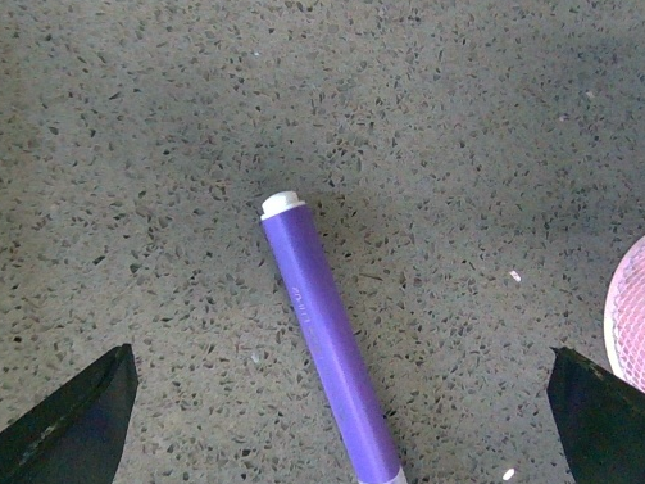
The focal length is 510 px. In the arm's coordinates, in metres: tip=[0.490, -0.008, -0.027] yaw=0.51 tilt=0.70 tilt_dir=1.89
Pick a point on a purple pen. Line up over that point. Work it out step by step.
Purple pen: pixel (289, 227)
Where the gripper would land: (280, 356)
Offset right in the picture ≈ -0.001 m
Offset up in the picture ≈ 0.039 m
Picture right, in the arm's axes = (cos(yaw), sin(yaw)) = (cos(0.51), sin(0.51)) = (0.873, 0.488)
Picture up, in the arm's axes = (-sin(yaw), cos(yaw)) = (-0.488, 0.873)
Move = offset right * picture right + offset up * picture up = -0.001 * (0.873, 0.488) + 0.039 * (-0.488, 0.873) = (-0.020, 0.034) m
New position = tip + move = (0.490, -0.008) + (-0.020, 0.034) = (0.470, 0.026) m
Length of the move = sqrt((-0.020)^2 + 0.034^2) = 0.039 m
Lined up to begin with (within 0.02 m)? 0.039 >= 0.02, so no
